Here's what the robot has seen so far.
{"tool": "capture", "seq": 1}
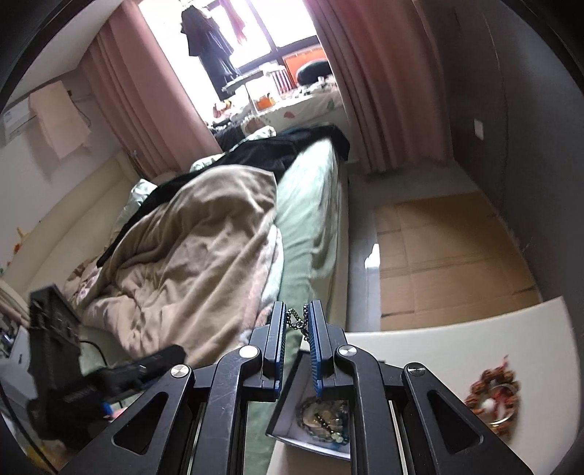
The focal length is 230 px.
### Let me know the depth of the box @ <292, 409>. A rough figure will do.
Its depth is about 227 mm.

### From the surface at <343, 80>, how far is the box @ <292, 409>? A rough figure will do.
roughly 1428 mm

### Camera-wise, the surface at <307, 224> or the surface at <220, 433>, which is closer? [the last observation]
The surface at <220, 433> is closer.

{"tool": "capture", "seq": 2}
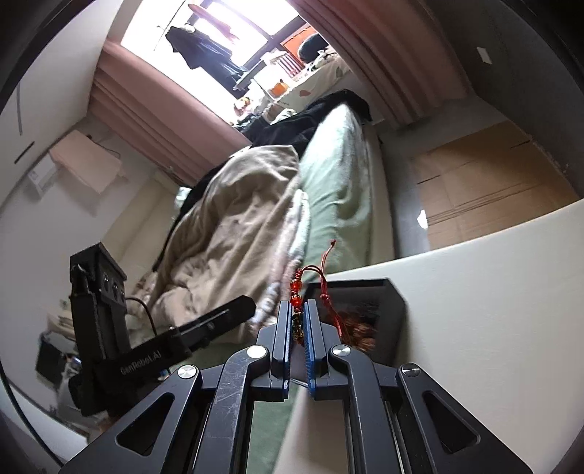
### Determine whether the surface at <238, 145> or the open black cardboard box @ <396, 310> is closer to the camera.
the open black cardboard box @ <396, 310>

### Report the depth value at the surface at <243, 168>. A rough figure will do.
The camera is 590 mm from the surface at <243, 168>.

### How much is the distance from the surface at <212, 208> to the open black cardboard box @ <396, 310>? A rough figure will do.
About 595 mm, straight-line.

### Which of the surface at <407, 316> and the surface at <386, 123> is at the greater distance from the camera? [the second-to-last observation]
The surface at <386, 123> is the farther one.

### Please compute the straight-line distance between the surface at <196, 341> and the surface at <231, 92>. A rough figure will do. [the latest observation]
Straight line: 2216 mm.

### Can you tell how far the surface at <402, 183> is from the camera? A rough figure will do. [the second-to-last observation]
Approximately 1255 mm.

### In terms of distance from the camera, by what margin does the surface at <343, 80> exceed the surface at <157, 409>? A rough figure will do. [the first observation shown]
The surface at <343, 80> sits 943 mm further back.

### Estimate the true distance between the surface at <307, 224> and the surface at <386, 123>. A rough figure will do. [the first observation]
~1052 mm

